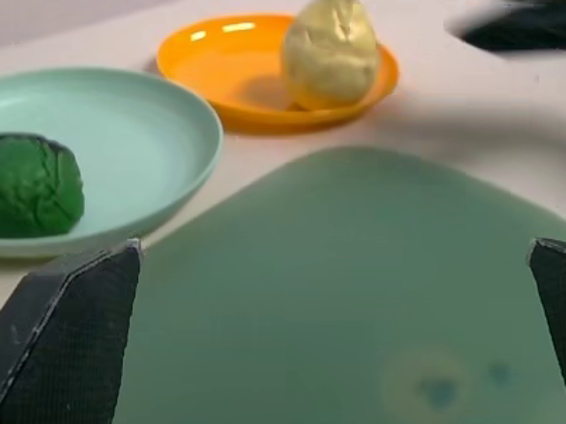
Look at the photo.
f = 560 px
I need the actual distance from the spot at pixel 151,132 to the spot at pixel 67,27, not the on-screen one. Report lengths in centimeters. 23
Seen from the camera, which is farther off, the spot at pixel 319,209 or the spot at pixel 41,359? spot at pixel 319,209
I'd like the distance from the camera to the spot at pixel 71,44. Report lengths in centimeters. 49
